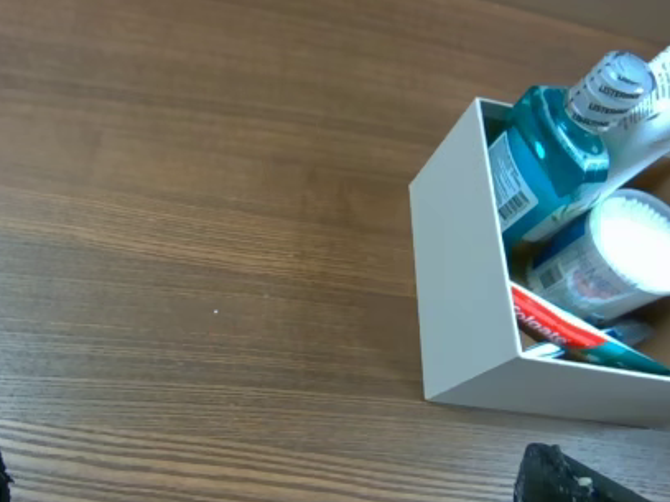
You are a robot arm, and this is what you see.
Q1. Where's the bottle at (549, 155) relative to the claw, left or right?
(1) left
(2) right
A1. 2

Q2. The bottle at (549, 155): still ahead of the fingertips after they advance 60 cm in the direction they face?
(1) Yes
(2) No
A2. 2

